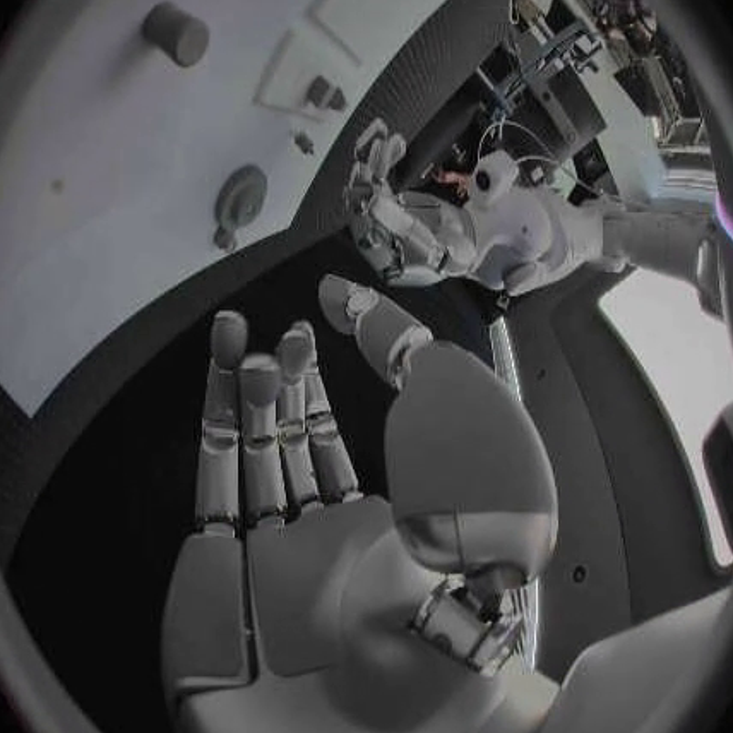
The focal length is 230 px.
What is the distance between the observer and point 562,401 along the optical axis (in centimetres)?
152.0

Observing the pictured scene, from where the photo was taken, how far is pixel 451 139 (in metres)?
1.136

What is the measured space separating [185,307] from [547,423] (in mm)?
2240

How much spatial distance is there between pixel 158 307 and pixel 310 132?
23.1 cm

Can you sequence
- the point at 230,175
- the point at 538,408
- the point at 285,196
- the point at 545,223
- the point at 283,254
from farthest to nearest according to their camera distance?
the point at 538,408 → the point at 283,254 → the point at 285,196 → the point at 545,223 → the point at 230,175

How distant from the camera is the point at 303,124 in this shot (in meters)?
0.183

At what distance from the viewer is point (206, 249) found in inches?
7.90

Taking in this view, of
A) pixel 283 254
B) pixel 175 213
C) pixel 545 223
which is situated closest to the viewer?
pixel 175 213

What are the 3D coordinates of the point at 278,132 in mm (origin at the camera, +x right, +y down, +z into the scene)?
(-83, -178, 166)

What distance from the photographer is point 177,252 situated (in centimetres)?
16.1

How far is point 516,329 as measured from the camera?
2641mm

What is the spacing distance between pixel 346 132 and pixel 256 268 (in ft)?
0.782

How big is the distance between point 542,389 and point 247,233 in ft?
7.826

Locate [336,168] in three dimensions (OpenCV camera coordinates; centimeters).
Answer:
(-5.0, -27.1, 33.7)

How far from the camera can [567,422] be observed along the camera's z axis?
1.387m

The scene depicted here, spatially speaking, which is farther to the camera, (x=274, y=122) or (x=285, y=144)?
(x=285, y=144)

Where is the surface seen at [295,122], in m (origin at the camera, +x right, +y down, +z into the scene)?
(-0.069, -0.192, 0.171)

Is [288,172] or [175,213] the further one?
[288,172]

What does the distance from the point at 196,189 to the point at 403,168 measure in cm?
133.7

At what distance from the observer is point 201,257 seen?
0.201m

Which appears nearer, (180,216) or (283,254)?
(180,216)

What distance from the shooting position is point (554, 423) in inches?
59.03

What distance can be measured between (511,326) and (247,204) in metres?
3.352
